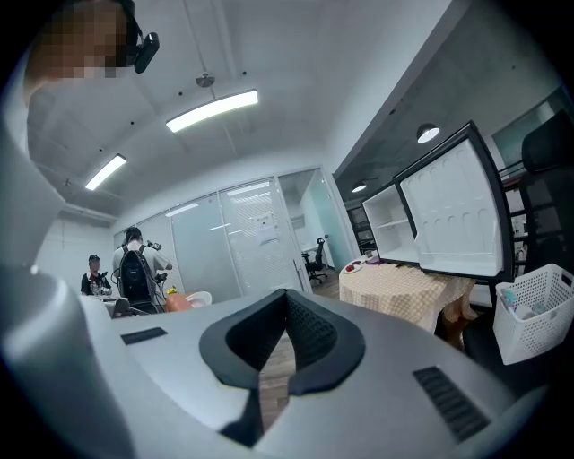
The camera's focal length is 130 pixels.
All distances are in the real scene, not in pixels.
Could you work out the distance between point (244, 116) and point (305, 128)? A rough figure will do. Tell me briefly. It comes to 1.2m.
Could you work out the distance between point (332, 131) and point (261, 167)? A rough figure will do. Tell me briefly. It comes to 1.3m.
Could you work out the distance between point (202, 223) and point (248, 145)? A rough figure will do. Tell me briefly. It comes to 1.7m.
